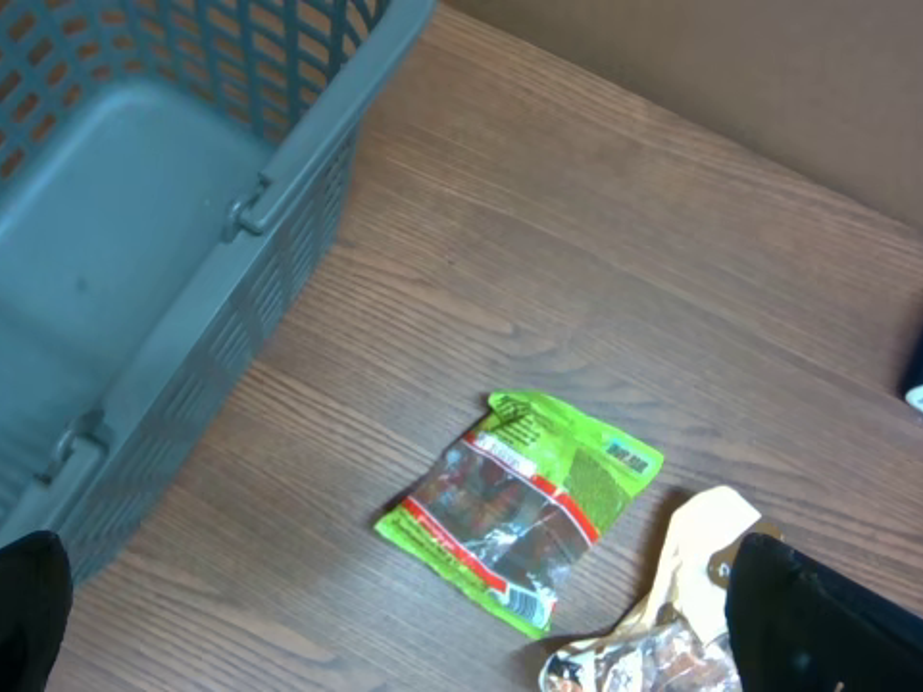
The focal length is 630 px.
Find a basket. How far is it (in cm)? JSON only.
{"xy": [60, 162], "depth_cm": 50.7}
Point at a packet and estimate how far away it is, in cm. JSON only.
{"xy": [537, 479], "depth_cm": 44.3}
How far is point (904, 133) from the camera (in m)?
0.484
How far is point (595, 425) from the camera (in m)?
0.478
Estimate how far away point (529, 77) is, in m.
0.568
